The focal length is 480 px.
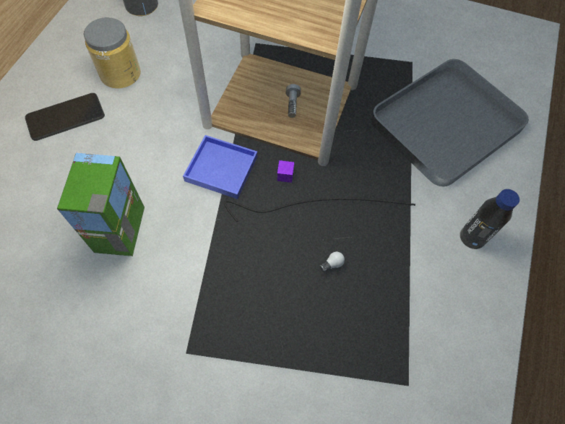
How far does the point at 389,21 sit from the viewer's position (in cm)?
108.1

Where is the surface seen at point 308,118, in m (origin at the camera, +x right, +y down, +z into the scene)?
(0.050, -0.184, 0.933)

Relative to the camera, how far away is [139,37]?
1036 mm

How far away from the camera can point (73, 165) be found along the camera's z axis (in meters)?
0.693

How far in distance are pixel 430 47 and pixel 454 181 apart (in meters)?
0.346

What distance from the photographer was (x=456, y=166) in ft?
2.947

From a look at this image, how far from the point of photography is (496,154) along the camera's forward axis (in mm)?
920

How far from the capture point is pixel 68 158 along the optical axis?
0.888m

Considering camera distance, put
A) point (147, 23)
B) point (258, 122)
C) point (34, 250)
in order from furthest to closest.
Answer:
point (147, 23) > point (258, 122) > point (34, 250)

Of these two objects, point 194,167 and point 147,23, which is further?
point 147,23

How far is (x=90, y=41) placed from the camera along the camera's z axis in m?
0.870

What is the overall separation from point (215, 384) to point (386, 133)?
546mm

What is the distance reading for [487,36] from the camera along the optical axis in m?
1.067

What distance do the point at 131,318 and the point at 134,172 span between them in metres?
0.273

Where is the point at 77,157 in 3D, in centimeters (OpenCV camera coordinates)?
(-30.0, -8.1, 69.9)

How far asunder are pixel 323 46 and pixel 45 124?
0.569 m

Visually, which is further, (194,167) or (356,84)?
(356,84)

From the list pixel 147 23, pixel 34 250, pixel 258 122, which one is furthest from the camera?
pixel 147 23

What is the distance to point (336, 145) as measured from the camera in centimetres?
91.6

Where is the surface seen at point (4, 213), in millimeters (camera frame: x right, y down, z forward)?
(-485, 2, 833)

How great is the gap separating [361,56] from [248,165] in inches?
11.76

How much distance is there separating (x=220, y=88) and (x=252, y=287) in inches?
16.99
